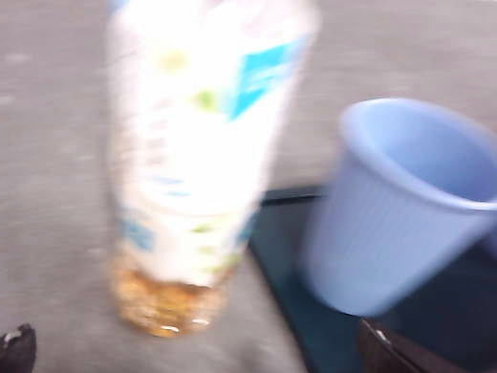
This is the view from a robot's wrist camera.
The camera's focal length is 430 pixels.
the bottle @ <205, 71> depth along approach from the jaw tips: 3 cm
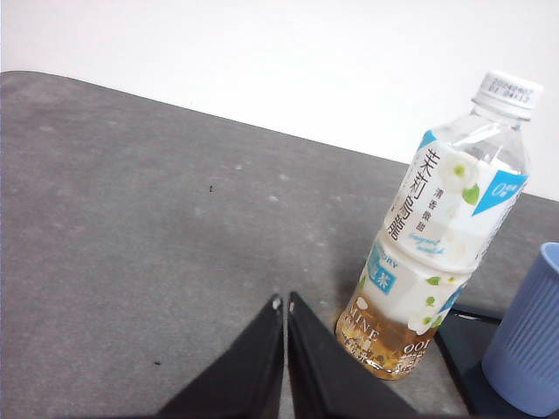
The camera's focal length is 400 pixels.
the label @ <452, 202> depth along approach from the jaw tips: 10 cm
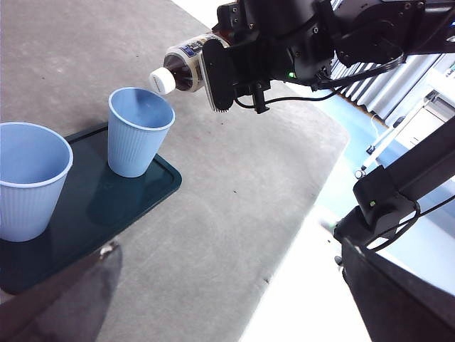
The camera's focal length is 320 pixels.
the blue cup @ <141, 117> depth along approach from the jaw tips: 36 cm
